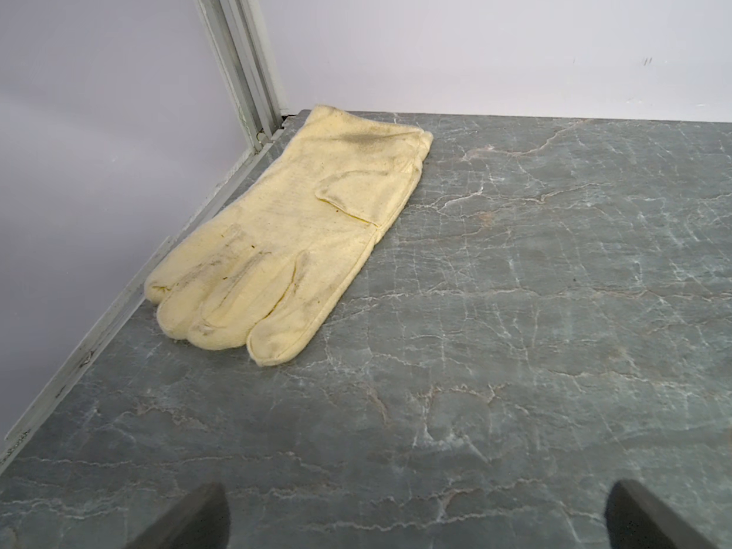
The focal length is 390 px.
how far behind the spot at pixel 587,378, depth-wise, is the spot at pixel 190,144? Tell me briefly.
It's 0.198 metres deeper.
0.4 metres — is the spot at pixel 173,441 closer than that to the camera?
Yep
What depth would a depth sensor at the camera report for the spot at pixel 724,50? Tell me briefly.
Its depth is about 0.316 metres.
